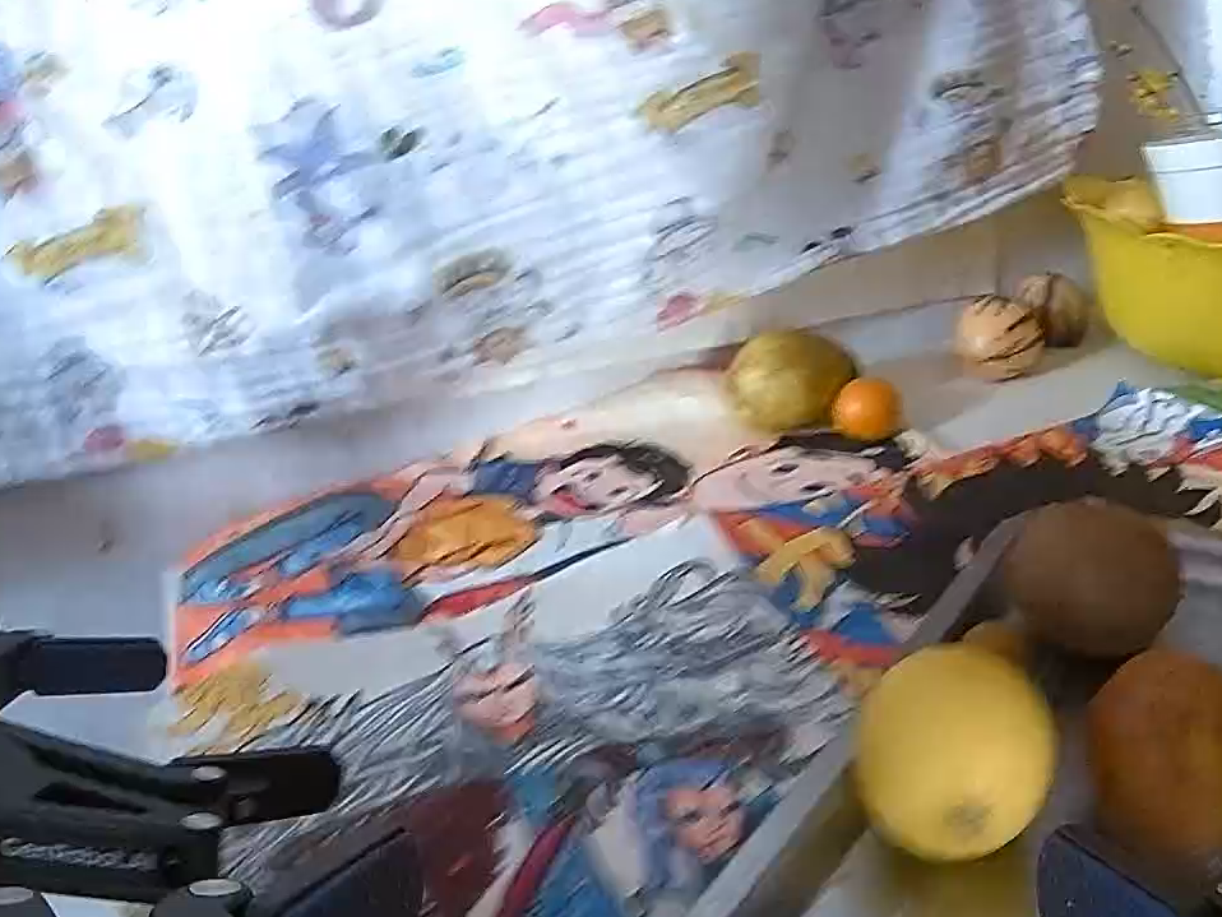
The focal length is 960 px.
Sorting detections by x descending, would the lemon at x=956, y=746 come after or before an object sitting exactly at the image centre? Before
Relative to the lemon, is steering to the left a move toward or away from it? Away from
